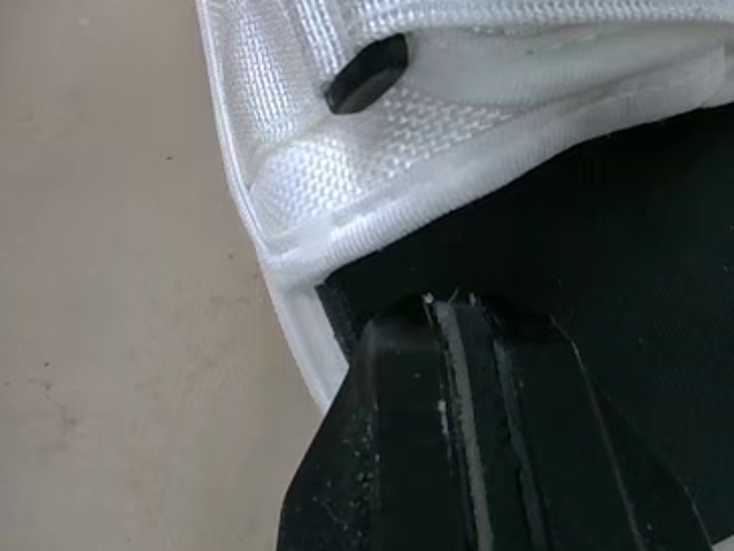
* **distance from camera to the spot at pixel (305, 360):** 4.2 inches.
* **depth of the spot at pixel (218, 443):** 4.3 inches.
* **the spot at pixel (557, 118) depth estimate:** 3.3 inches.
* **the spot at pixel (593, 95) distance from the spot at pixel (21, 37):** 4.1 inches.
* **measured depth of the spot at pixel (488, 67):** 3.0 inches.
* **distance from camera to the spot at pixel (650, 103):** 3.6 inches.
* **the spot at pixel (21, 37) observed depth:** 5.5 inches.
